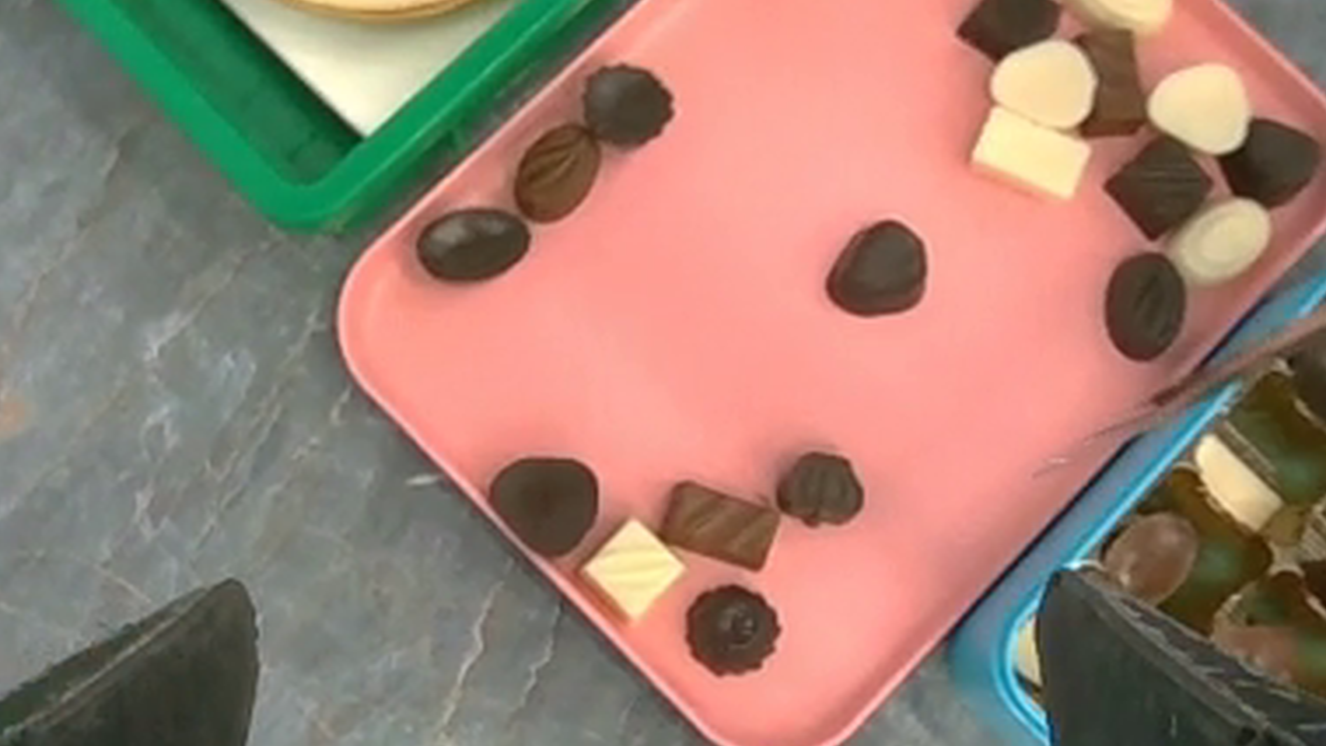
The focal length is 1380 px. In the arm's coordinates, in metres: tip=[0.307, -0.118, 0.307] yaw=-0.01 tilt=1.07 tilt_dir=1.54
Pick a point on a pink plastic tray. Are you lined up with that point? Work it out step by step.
Pink plastic tray: at (666, 341)
Going straight down, the gripper lands at: (633, 666)
Gap right in the image ≈ 0.011 m
Gap up in the image ≈ 0.107 m
Image right, in the arm's axes = (cos(yaw), sin(yaw)) = (cos(-0.01), sin(-0.01)) = (1.000, -0.010)
Image up, in the arm's axes = (-sin(yaw), cos(yaw)) = (0.010, 1.000)
Move = gap right × image right + gap up × image up = 0.011 × (1.000, -0.010) + 0.107 × (0.010, 1.000) = (0.012, 0.107) m
Target = tip + move = (0.307, -0.118) + (0.012, 0.107) = (0.319, -0.011) m
Distance to move = √(0.012² + 0.107²) = 0.108 m
Lined up (within 0.02 m)? 0.108 ≥ 0.02, so no
